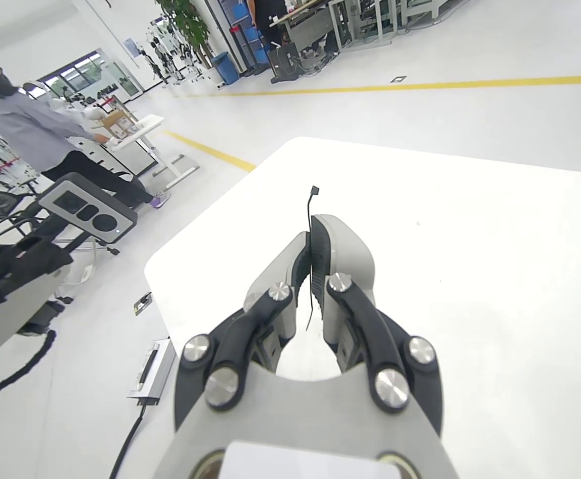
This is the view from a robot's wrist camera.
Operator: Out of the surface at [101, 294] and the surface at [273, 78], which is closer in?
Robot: the surface at [101, 294]
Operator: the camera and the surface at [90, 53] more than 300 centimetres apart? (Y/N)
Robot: Y
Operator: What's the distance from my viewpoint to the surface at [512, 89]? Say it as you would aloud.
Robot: one hundred thirty-nine centimetres
